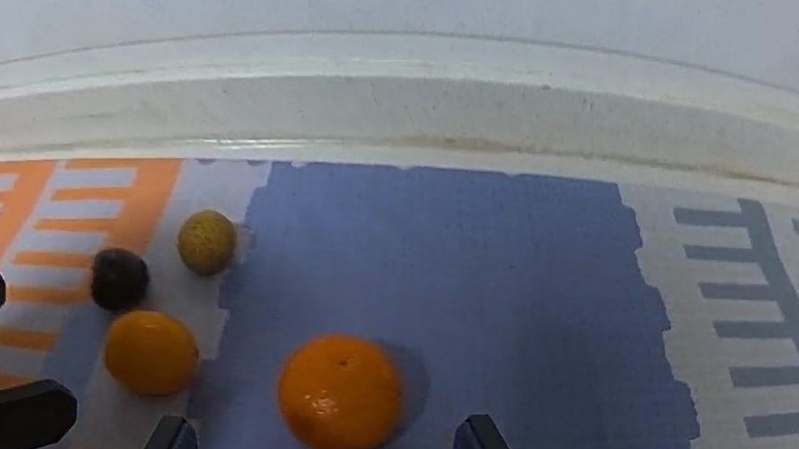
Prompt: which is wider irl, the orange at (x=339, y=390) or the yellow fruit at (x=208, y=235)?
Response: The orange

Prompt: Judging by the image, which way, down or up, should the orange at (x=339, y=390) go to reach the yellow fruit at (x=208, y=235)?
Response: Up

Prompt: From the viewpoint of the camera, is the yellow fruit at (x=208, y=235) to the right or left of the orange at (x=339, y=390)?
Response: Left

